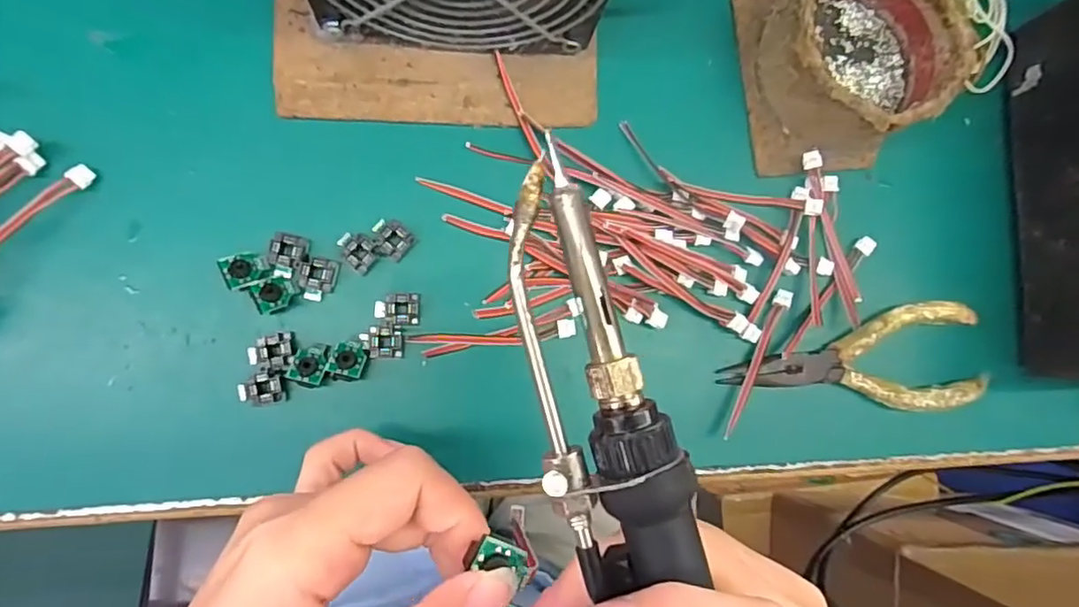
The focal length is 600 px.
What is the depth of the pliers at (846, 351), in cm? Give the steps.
Opposite edges: (734, 365), (976, 323)
Physical size across the view ≈ 11.8 cm
Size in the image = √((976 − 734)² + (365 − 323)²) = 246 px
Distance = focal length × physical size ÷ size in the image = 600 × 11.8 ÷ 246 = 28.8 cm
